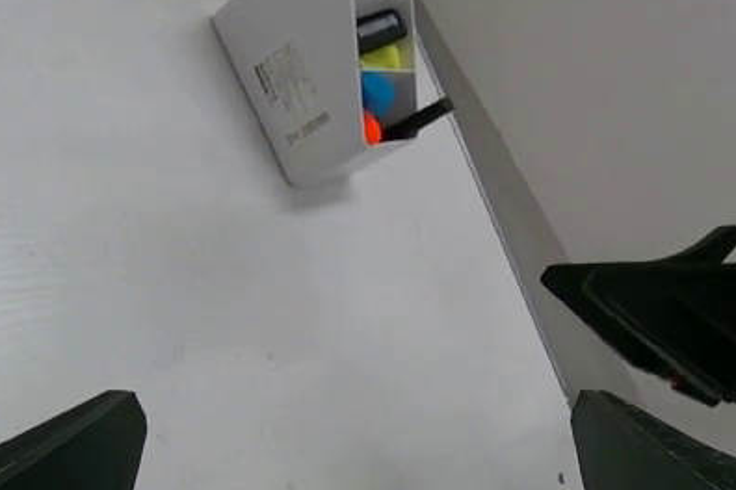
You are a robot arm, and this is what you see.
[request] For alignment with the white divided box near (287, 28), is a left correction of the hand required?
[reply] Yes.
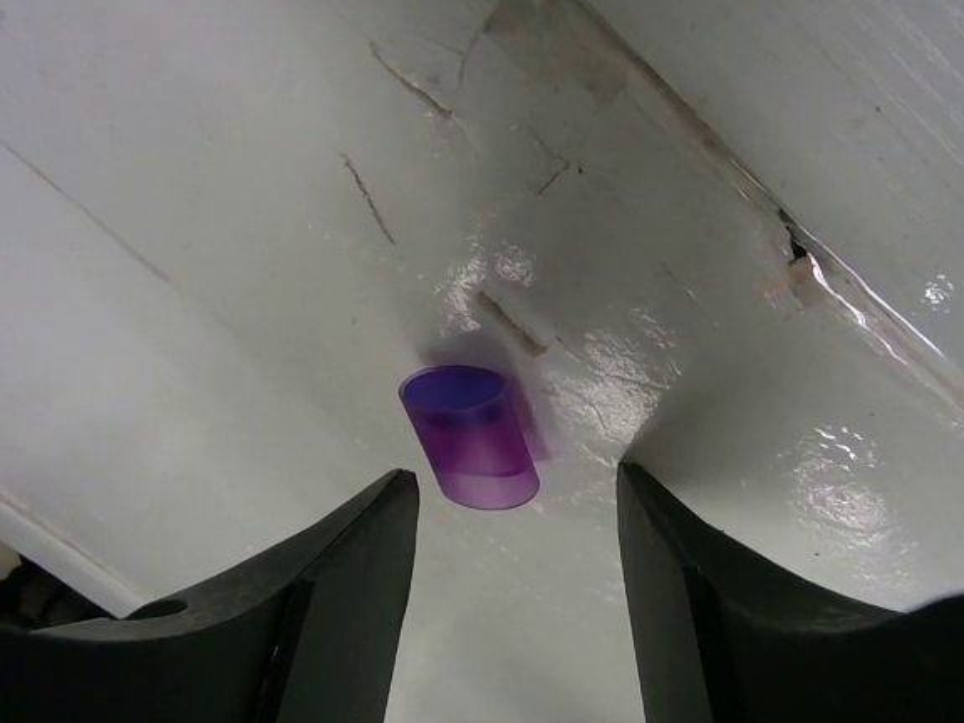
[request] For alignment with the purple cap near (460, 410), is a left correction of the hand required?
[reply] Yes.
